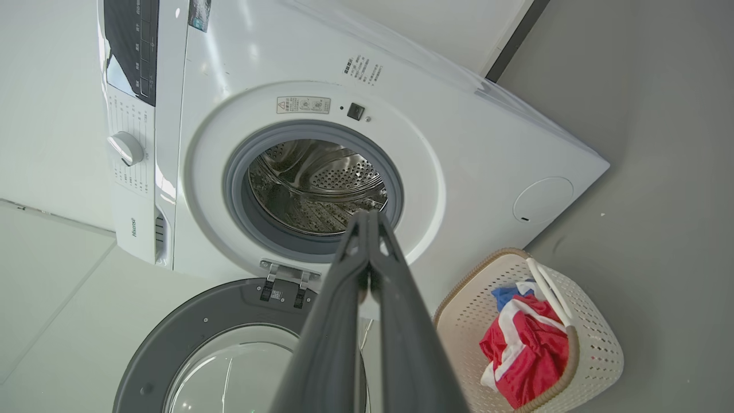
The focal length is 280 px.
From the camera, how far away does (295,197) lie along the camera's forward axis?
97.0 cm

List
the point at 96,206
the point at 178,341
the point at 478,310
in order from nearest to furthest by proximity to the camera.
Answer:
the point at 178,341 < the point at 478,310 < the point at 96,206

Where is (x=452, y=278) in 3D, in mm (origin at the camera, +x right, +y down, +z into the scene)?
(209, 177, 673)

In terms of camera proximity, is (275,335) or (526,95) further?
(526,95)

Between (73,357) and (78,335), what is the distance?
0.249ft

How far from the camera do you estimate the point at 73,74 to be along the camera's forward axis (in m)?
0.81

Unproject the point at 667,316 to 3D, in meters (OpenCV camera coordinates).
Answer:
(0.434, 0.161, 0.381)

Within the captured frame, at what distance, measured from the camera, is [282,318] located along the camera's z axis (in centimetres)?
60.9

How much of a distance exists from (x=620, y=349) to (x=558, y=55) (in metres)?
0.71

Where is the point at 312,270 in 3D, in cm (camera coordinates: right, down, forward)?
(-12.4, 15.8, 67.6)

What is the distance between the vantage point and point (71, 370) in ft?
2.67

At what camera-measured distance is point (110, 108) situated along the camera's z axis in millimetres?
430

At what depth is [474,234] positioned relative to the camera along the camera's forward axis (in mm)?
586

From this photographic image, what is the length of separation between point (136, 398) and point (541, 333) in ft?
2.28

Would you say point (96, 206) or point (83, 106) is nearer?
point (83, 106)

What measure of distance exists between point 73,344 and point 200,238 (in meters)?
0.77

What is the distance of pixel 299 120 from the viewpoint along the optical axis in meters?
0.45

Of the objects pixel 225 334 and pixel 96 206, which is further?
pixel 96 206

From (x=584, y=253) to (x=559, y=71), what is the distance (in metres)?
0.49

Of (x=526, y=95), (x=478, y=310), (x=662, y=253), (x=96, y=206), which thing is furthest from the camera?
(x=96, y=206)

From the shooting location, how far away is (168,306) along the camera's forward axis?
107.8 centimetres

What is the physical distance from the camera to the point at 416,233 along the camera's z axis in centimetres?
60.1

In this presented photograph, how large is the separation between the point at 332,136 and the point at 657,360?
1.907 ft
